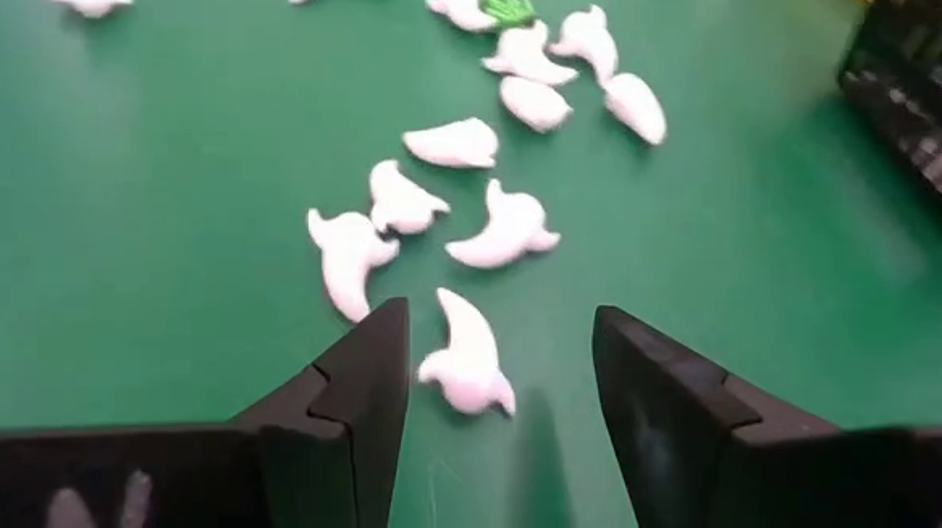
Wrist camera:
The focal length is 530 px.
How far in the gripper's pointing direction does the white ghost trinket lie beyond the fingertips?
Approx. 21 mm
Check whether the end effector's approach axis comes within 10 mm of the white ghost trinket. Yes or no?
No
